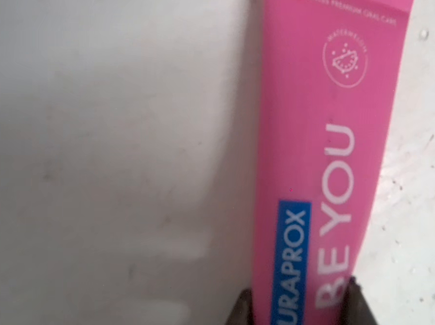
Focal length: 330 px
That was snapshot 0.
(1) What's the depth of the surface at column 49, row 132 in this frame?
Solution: 8.3 centimetres
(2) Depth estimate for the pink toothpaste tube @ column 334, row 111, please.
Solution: 7.9 centimetres
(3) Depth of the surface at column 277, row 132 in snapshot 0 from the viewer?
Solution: 8.1 centimetres
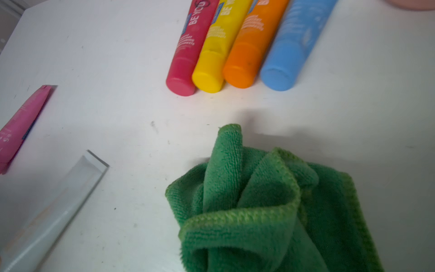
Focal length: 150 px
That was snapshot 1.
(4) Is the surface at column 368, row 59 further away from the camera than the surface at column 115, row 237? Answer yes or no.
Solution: no
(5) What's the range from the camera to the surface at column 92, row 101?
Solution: 18.6 centimetres
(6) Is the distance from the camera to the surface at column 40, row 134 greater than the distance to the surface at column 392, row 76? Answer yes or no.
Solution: yes
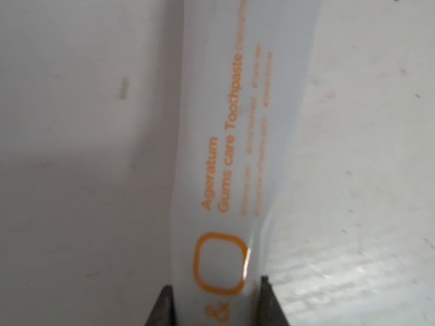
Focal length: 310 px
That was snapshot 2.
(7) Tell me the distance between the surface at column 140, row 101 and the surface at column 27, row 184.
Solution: 4.6 centimetres
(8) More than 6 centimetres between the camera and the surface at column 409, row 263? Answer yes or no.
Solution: yes
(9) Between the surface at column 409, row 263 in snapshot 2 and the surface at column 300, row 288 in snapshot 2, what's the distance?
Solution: 4.1 centimetres
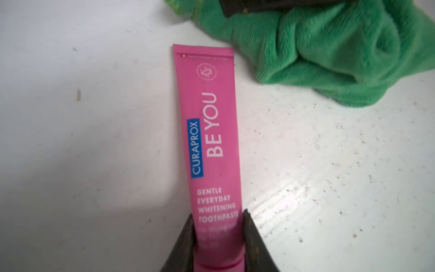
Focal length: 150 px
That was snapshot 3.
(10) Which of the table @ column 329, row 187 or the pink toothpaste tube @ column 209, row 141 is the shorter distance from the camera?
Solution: the pink toothpaste tube
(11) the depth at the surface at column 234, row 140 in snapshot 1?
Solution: 8.2 centimetres
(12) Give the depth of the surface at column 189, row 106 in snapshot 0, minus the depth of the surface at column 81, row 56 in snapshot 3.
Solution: -2.1 centimetres
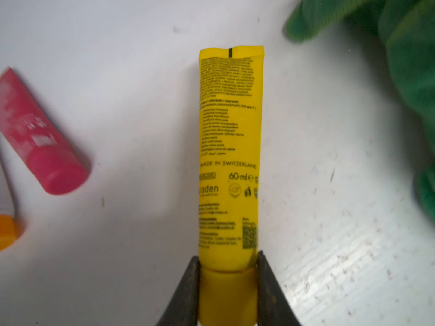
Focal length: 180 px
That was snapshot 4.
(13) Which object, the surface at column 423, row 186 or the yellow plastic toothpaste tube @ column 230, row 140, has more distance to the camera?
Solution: the surface at column 423, row 186
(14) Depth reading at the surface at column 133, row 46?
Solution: 18.2 centimetres
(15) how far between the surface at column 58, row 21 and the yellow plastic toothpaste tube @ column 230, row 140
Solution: 24.7 centimetres
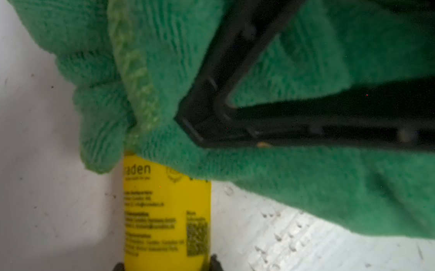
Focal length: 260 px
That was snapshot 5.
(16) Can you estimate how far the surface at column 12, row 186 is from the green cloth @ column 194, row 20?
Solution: 10.1 centimetres
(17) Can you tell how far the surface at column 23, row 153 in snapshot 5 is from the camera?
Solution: 9.6 centimetres
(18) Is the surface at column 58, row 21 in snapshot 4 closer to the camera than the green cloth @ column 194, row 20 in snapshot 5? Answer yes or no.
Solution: no
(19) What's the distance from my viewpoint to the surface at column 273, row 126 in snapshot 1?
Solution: 11.5 centimetres
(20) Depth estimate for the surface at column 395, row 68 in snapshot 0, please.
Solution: 8.2 centimetres
